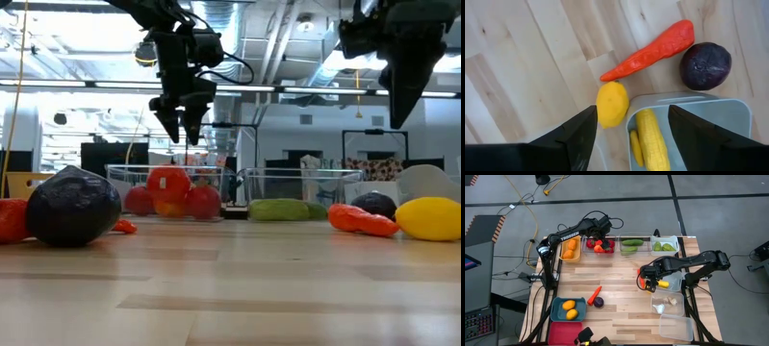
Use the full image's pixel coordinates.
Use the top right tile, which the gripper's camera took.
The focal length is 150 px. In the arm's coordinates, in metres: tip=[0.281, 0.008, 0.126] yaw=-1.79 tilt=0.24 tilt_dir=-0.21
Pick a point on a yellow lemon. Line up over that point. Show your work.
Yellow lemon: pixel (613, 103)
Where the gripper would land: (626, 90)
Error right in the image ≈ -0.017 m
Error up in the image ≈ -0.014 m
Image right, in the arm's axes = (cos(yaw), sin(yaw)) = (cos(-1.79), sin(-1.79)) = (-0.217, -0.976)
Image up, in the arm's axes = (-sin(yaw), cos(yaw)) = (0.976, -0.217)
Move = error right × image right + error up × image up = -0.017 × (-0.217, -0.976) + (-0.014) × (0.976, -0.217) = (-0.010, 0.020) m
Target = tip + move = (0.281, 0.008) + (-0.010, 0.020) = (0.271, 0.028) m
Distance to move = √((-0.010)² + 0.020²) = 0.022 m
Lined up before the move (within 0.02 m)? 0.022 ≥ 0.02, so no
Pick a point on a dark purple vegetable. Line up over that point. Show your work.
Dark purple vegetable: pixel (705, 66)
Where the gripper would land: (626, 90)
Error right in the image ≈ 0.095 m
Error up in the image ≈ 0.033 m
Image right, in the arm's axes = (cos(yaw), sin(yaw)) = (cos(-1.79), sin(-1.79)) = (-0.217, -0.976)
Image up, in the arm's axes = (-sin(yaw), cos(yaw)) = (0.976, -0.217)
Move = error right × image right + error up × image up = 0.095 × (-0.217, -0.976) + 0.033 × (0.976, -0.217) = (0.012, -0.100) m
Target = tip + move = (0.281, 0.008) + (0.012, -0.100) = (0.293, -0.092) m
Distance to move = √(0.012² + (-0.100)²) = 0.101 m
Lined up before the move (within 0.02 m)? 0.101 ≥ 0.02, so no
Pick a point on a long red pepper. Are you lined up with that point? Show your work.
Long red pepper: pixel (649, 50)
Where the gripper would land: (626, 90)
Error right in the image ≈ 0.032 m
Error up in the image ≈ 0.054 m
Image right, in the arm's axes = (cos(yaw), sin(yaw)) = (cos(-1.79), sin(-1.79)) = (-0.217, -0.976)
Image up, in the arm's axes = (-sin(yaw), cos(yaw)) = (0.976, -0.217)
Move = error right × image right + error up × image up = 0.032 × (-0.217, -0.976) + 0.054 × (0.976, -0.217) = (0.046, -0.043) m
Target = tip + move = (0.281, 0.008) + (0.046, -0.043) = (0.327, -0.035) m
Distance to move = √(0.046² + (-0.043)²) = 0.063 m
Lined up (within 0.02 m)? 0.063 ≥ 0.02, so no
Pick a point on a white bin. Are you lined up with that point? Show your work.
White bin: pixel (731, 107)
Where the gripper would land: (626, 90)
Error right in the image ≈ 0.121 m
Error up in the image ≈ -0.014 m
Image right, in the arm's axes = (cos(yaw), sin(yaw)) = (cos(-1.79), sin(-1.79)) = (-0.217, -0.976)
Image up, in the arm's axes = (-sin(yaw), cos(yaw)) = (0.976, -0.217)
Move = error right × image right + error up × image up = 0.121 × (-0.217, -0.976) + (-0.014) × (0.976, -0.217) = (-0.040, -0.115) m
Target = tip + move = (0.281, 0.008) + (-0.040, -0.115) = (0.241, -0.107) m
Distance to move = √((-0.040)² + (-0.115)²) = 0.122 m
Lined up (within 0.02 m)? 0.122 ≥ 0.02, so no
